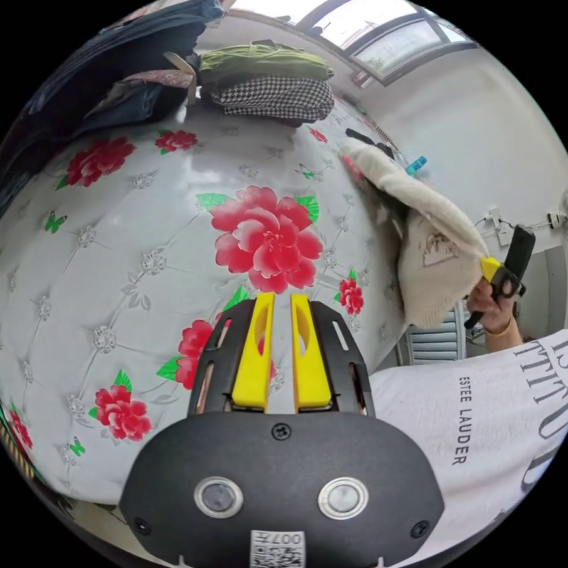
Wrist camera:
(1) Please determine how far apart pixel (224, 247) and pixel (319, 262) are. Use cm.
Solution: 17.9
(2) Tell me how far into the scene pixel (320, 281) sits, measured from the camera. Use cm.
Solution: 32.9
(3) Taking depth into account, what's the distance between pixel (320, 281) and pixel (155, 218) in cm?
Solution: 29.9
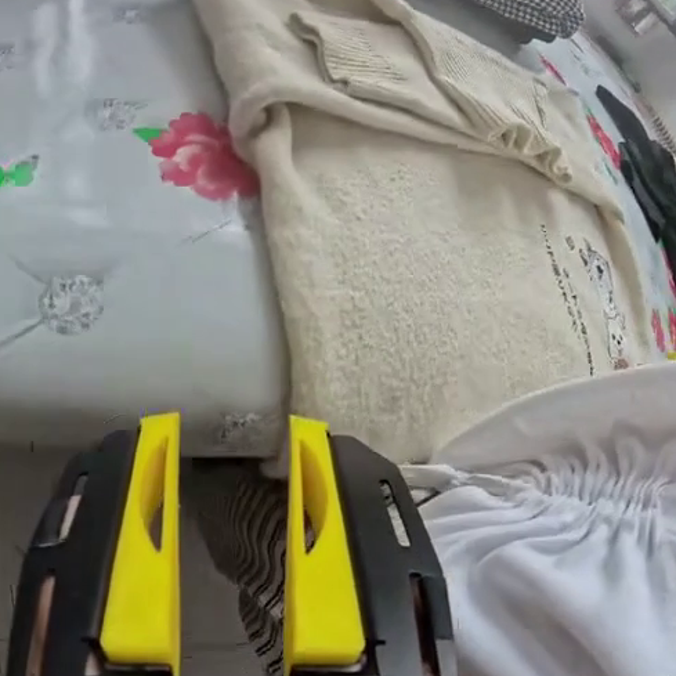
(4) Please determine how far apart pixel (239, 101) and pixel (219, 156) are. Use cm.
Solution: 4.3
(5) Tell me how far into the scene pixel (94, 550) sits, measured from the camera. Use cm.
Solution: 5.9
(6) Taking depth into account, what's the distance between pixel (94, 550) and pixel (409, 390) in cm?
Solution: 23.1
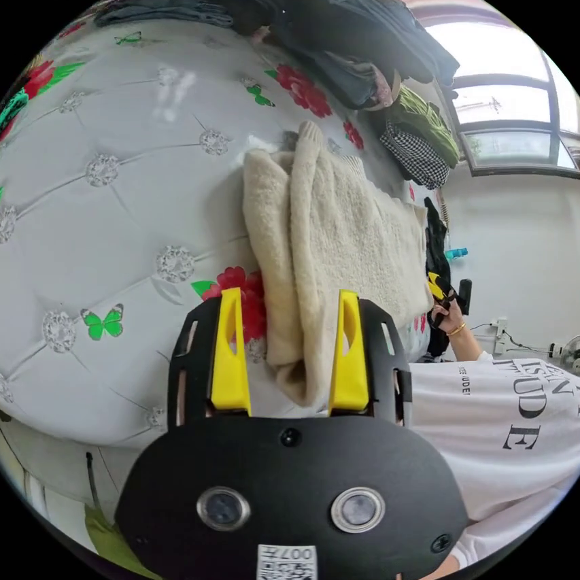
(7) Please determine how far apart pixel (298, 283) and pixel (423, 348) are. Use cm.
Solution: 109.6
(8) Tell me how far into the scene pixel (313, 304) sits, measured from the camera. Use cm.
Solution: 18.2
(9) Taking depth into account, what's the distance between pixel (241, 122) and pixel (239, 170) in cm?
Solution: 8.0
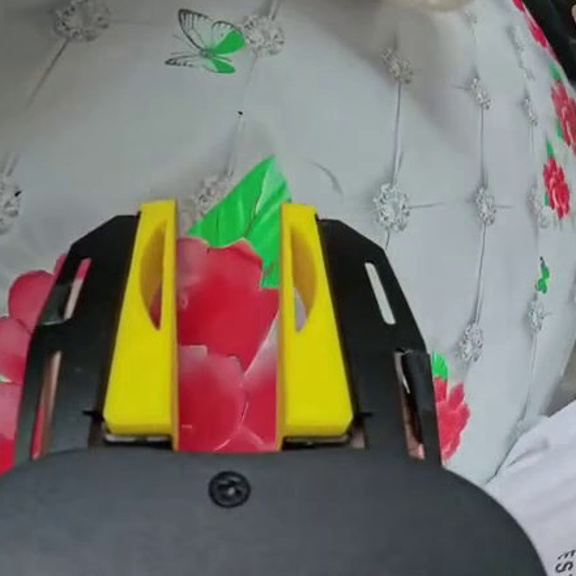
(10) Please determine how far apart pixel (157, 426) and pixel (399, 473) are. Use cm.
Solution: 4.4
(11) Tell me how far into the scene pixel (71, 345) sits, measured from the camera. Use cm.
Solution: 7.1
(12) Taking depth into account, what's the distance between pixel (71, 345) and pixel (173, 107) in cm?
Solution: 9.9
